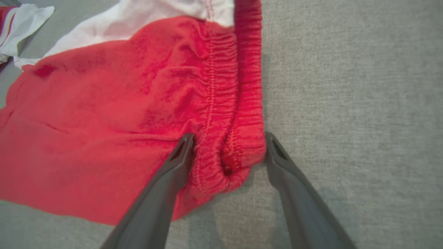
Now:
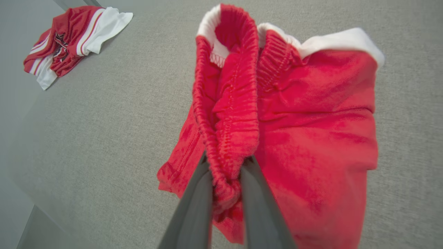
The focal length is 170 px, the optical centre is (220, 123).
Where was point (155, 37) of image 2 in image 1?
[71, 21]
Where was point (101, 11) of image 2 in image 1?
[16, 9]
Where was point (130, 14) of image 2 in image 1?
[51, 7]
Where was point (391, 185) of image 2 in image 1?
[358, 118]
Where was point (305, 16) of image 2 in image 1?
out of view
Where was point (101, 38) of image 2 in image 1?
[18, 38]
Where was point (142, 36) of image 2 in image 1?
[58, 25]
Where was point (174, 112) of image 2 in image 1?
hidden
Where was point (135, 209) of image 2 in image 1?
[45, 228]
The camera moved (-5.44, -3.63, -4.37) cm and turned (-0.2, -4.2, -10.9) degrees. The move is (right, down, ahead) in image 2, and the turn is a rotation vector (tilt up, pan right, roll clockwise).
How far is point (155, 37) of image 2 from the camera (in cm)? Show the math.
Same point in image 1: (71, 21)
Lens distortion: too large to triangulate
Depth by eye ≈ 29.1 cm
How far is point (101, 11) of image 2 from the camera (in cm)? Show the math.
Same point in image 1: (16, 9)
Lens distortion: too large to triangulate
Depth by eye ≈ 35.0 cm
